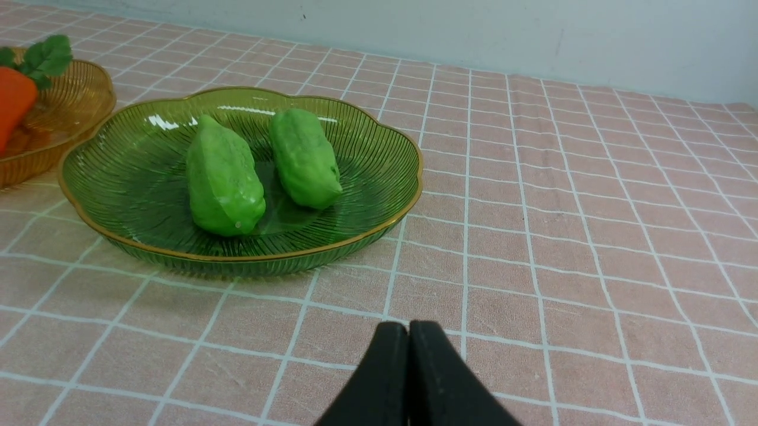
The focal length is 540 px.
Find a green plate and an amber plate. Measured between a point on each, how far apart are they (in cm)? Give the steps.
Green plate: at (122, 181), depth ~ 39.8 cm
Amber plate: at (77, 102), depth ~ 47.9 cm
Difference across the image ~ 11.0 cm
Depth difference = 47.9 - 39.8 = 8.1 cm
Straight-line distance = sqrt(difference across the image**2 + depth difference**2) = sqrt(11.0**2 + 8.1**2) = 13.7 cm
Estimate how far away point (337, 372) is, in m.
0.29
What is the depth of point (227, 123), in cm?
47.0
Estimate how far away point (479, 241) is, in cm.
40.3
